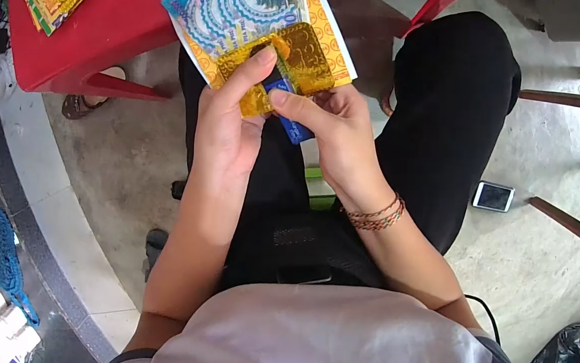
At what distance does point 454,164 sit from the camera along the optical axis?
12.06 inches

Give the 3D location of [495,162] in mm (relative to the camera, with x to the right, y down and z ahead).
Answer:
(619, -46, 783)

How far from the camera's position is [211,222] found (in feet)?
0.952

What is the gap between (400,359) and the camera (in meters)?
0.186

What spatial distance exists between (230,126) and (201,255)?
136 millimetres

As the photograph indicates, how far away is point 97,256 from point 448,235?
42.50 inches

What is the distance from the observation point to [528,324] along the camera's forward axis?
960mm

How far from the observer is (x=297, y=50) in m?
0.249

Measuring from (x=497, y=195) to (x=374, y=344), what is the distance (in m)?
0.829

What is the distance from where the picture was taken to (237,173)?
0.281 meters

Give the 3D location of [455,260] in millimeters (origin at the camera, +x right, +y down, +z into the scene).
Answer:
(531, 258, 871)

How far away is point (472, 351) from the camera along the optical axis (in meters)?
0.179

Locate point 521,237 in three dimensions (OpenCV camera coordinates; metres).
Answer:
(0.818, 0.214, 0.860)

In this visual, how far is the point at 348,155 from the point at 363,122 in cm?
3.5

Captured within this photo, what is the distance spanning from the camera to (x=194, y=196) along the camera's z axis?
0.278m

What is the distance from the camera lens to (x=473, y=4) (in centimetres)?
61.1

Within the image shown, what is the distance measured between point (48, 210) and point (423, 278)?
1180 mm

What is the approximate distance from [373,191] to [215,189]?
0.142m
